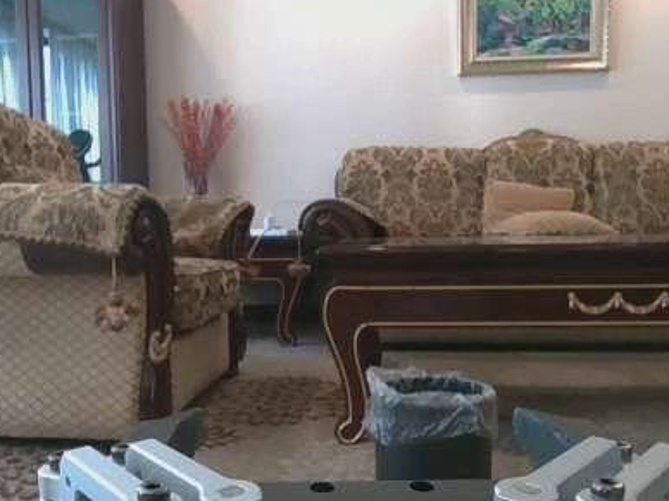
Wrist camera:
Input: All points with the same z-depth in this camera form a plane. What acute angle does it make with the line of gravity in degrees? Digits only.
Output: 3
